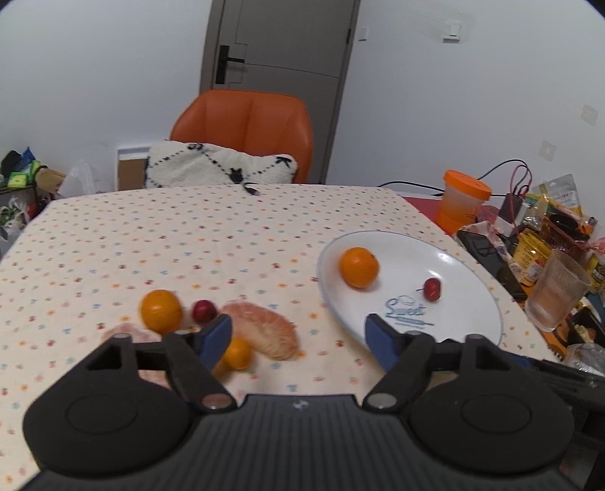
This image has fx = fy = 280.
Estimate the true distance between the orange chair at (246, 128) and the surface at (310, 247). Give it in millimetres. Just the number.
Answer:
688
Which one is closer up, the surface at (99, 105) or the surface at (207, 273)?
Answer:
surface at (207, 273)
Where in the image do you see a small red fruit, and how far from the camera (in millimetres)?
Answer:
(432, 289), 286 millimetres
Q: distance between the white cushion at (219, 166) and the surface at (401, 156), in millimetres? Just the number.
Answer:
861
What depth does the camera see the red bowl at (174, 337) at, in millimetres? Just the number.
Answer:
not visible
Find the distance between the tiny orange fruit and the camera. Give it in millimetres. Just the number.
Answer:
194
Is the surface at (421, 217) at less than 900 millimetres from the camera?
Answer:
yes
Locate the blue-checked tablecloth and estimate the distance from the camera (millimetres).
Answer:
can't see any blue-checked tablecloth
